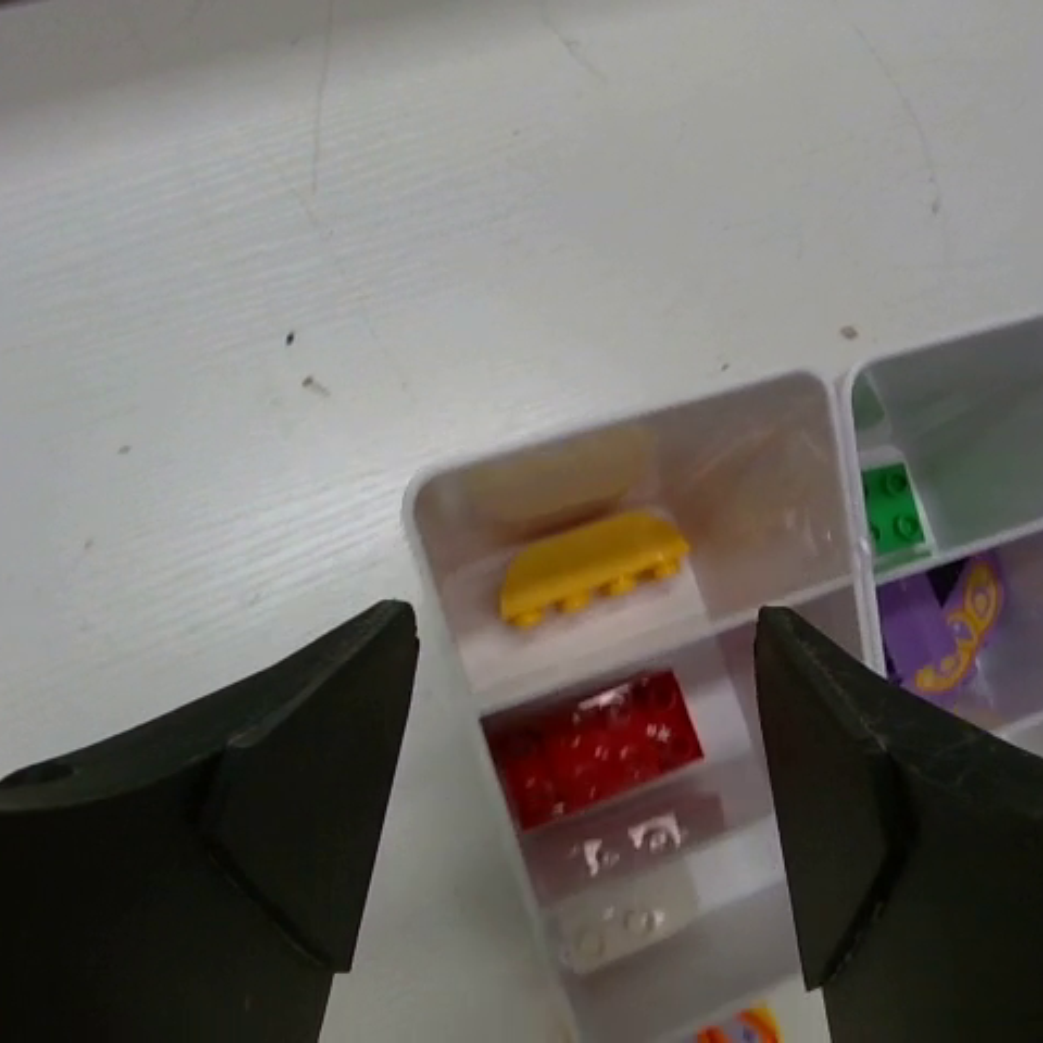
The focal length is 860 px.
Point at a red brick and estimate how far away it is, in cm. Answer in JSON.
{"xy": [596, 746], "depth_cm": 27.1}
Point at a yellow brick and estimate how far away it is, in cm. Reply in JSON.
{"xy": [592, 570], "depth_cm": 27.5}
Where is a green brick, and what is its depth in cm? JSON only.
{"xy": [896, 507], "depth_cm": 31.7}
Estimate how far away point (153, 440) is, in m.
0.286
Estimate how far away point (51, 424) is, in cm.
28.1
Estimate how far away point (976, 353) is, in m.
0.211
